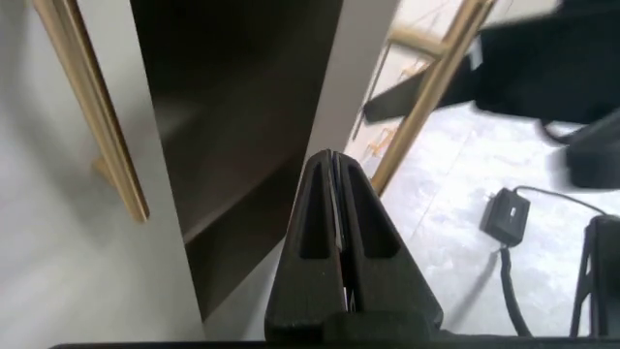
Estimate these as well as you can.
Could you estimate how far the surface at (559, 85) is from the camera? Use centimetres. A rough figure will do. I'd say 16 cm.
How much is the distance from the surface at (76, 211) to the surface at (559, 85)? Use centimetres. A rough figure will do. Roughly 27 cm in a straight line.
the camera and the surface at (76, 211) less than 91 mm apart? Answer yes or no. No
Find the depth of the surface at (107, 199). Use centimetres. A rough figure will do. About 19 cm.
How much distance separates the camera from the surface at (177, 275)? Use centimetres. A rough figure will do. It's 35 cm away.
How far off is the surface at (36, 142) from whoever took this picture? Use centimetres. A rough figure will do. I'd estimate 14 cm.
